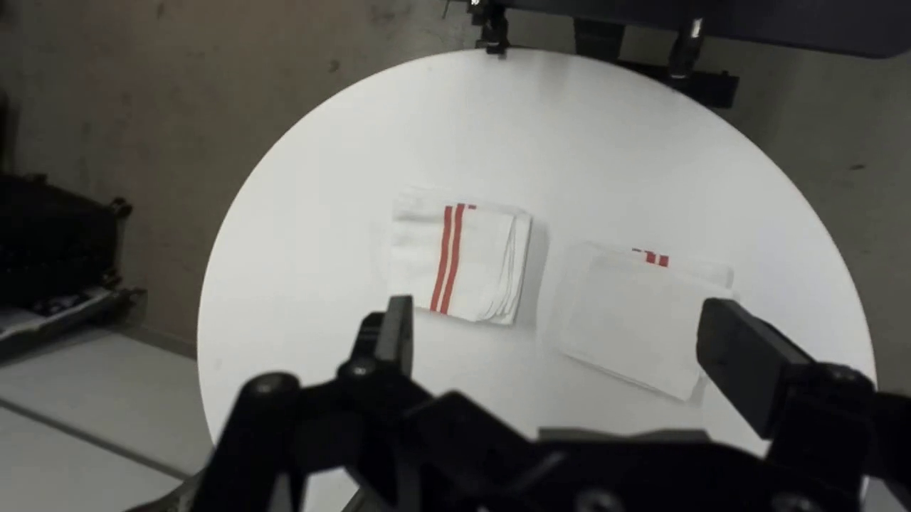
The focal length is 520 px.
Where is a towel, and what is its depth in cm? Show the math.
Pixel: (460, 239)
Edge pixels: (390, 243), (523, 270)
Apparent span = √((523 - 390)² + (270 - 243)²) = 136 px
Physical span ≈ 18.2 cm
Distance = focal length · physical span / apparent span = 520 · 18.2 / 136 = 69.6 cm
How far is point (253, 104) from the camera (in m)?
1.720
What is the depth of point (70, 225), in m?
1.781
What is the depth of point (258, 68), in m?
1.690
